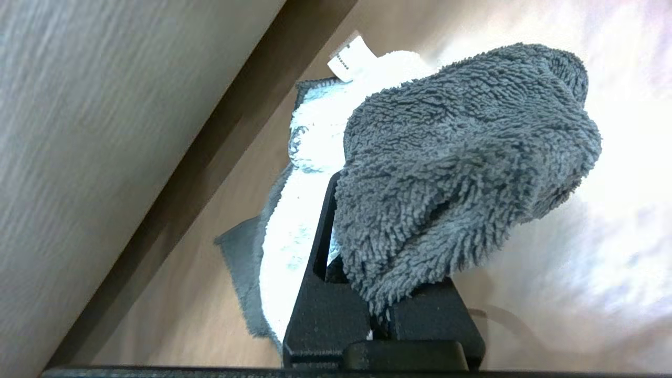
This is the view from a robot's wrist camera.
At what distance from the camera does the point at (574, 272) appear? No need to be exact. Approx. 13 cm
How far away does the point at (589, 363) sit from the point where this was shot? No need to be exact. Approx. 13 cm
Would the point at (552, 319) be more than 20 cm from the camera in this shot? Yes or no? No
